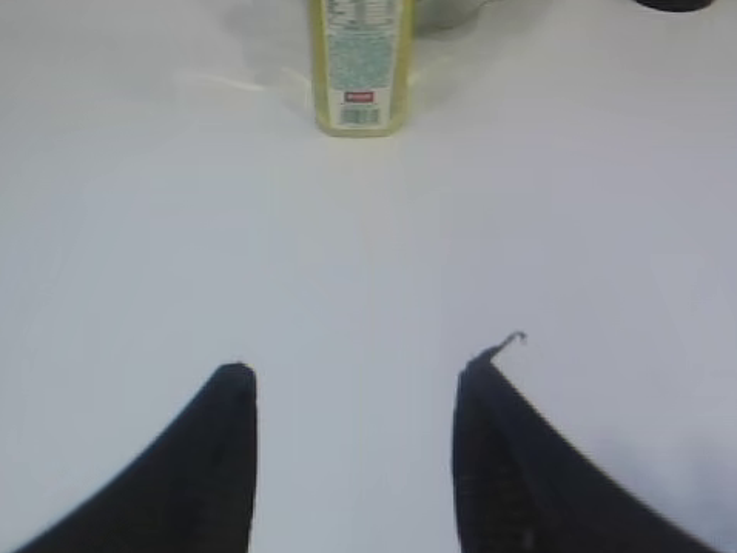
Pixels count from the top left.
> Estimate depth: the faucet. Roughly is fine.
I can't spot any faucet.
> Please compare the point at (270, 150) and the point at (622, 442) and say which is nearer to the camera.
The point at (622, 442)
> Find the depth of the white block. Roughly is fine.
This image doesn't seem to have a white block in it.
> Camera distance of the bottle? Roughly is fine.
16 in
